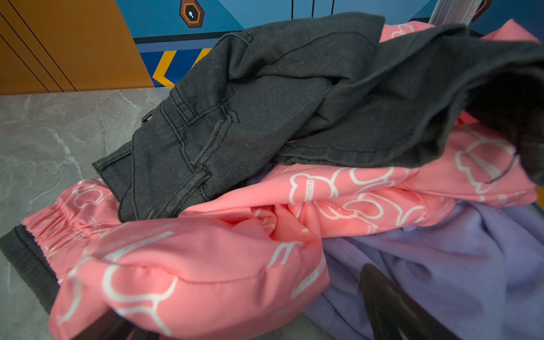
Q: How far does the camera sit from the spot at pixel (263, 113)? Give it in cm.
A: 16.1 centimetres
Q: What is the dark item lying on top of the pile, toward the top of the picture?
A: A dark garment, maybe trousers
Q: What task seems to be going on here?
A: Sorting or picking up clothes
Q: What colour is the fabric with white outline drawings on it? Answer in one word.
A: Pink
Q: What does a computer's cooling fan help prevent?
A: Overheating
